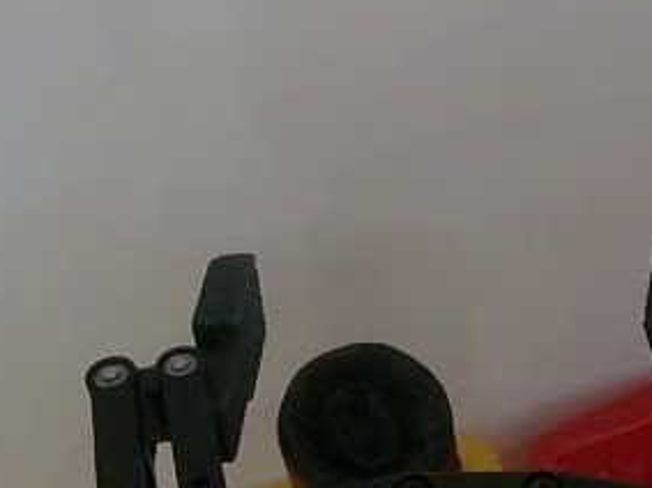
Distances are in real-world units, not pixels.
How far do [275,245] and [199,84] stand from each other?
2.20 inches

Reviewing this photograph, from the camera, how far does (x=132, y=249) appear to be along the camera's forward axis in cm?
25.8

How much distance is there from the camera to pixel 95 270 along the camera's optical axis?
260mm

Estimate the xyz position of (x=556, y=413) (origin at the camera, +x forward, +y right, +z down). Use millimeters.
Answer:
(334, 86, 63)

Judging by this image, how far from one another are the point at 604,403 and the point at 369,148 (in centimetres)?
15.2

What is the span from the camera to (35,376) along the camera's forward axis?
278mm

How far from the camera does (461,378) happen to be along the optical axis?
0.314m

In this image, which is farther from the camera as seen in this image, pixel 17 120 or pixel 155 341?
pixel 155 341

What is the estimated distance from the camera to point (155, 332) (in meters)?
0.277

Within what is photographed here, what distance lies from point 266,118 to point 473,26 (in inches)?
2.35

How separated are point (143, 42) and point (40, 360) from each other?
10.5cm

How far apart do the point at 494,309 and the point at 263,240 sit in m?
0.083

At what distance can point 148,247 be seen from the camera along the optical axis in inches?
10.17

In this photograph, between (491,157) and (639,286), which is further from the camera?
(639,286)

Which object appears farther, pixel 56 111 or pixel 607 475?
pixel 607 475

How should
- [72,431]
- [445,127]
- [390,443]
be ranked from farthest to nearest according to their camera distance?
[72,431] → [445,127] → [390,443]

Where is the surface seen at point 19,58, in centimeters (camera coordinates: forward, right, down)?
(22.1, -7.2, -4.4)

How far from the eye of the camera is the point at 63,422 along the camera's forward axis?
29.1 cm

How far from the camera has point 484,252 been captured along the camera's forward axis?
28.1 centimetres

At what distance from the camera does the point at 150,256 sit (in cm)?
26.0

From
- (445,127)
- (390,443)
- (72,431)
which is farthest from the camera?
(72,431)

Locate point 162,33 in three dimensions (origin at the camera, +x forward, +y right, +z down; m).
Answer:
(0.222, -0.039, -0.051)

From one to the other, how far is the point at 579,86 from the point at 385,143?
0.058m
